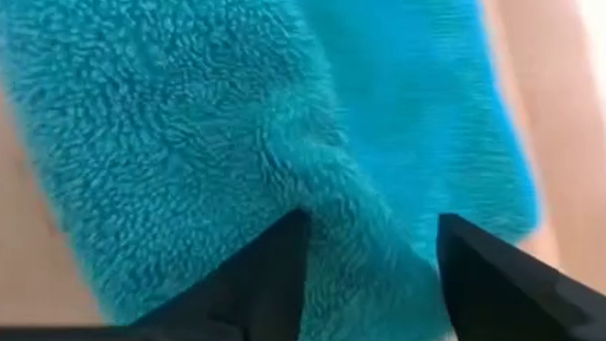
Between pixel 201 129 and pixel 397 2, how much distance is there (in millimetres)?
82

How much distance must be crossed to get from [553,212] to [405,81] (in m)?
0.099

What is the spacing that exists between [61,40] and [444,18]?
121 mm

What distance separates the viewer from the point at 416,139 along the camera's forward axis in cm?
15.6

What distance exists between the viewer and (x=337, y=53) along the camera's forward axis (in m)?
0.148

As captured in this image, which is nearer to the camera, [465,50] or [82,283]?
[82,283]

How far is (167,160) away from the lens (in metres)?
0.121

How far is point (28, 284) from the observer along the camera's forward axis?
12.7 centimetres

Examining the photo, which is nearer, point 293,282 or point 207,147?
point 293,282

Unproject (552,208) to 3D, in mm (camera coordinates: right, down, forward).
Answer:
(111, 17, 193)

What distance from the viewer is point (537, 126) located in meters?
0.186

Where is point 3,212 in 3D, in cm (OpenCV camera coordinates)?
(-7.8, 1.1, 12.4)

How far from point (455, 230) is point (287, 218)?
0.113ft

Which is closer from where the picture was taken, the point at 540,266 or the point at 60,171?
the point at 540,266

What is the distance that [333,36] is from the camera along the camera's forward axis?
0.148 meters

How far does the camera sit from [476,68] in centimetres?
16.3

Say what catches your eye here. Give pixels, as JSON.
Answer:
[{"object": "teal towel", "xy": [240, 99]}]

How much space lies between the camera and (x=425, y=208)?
6.34 inches
